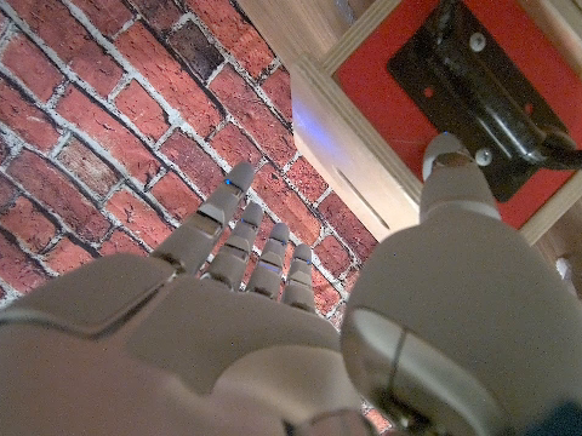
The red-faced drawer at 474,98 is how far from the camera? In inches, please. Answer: 4.7 inches.
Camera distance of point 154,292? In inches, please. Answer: 2.6 inches.
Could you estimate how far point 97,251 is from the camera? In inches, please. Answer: 20.4 inches.
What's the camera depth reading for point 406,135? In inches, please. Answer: 4.8 inches.
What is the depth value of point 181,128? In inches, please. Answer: 19.8 inches.
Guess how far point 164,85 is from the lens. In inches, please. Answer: 18.9 inches.
